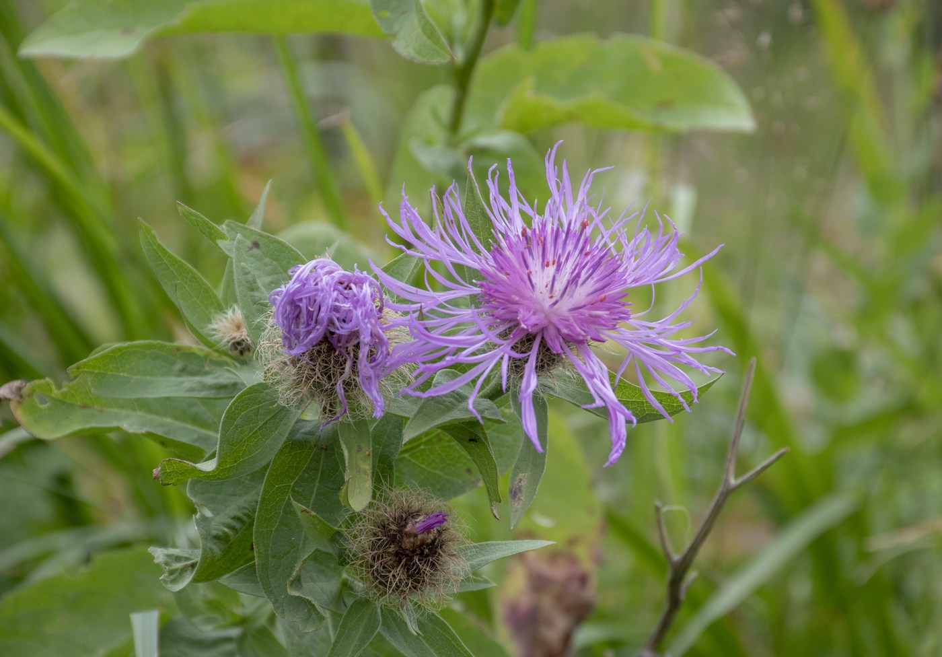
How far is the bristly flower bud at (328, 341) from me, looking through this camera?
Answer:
6.5 inches
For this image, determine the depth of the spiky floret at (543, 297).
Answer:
6.8 inches
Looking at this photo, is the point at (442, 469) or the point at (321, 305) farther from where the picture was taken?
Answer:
The point at (442, 469)
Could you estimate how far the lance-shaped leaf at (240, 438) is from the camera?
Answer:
6.5 inches
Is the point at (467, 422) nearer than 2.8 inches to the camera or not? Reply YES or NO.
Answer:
NO
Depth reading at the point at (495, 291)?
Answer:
6.7 inches
